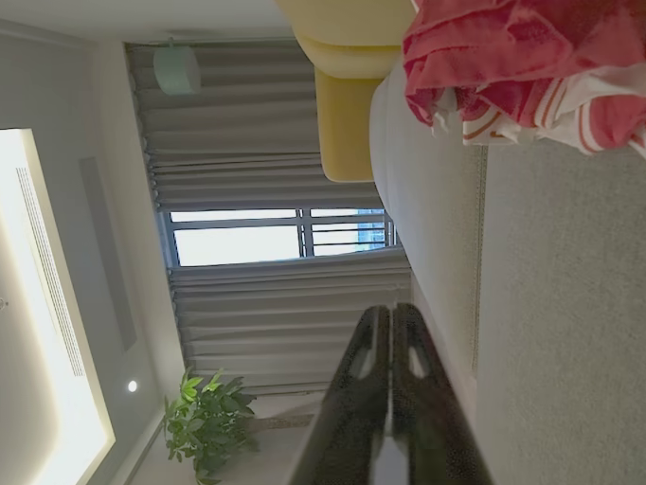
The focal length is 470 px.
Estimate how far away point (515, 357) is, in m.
0.308
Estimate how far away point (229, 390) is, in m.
3.445
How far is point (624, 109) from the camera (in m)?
0.164
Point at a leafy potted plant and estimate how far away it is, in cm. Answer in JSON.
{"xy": [206, 418], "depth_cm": 337.8}
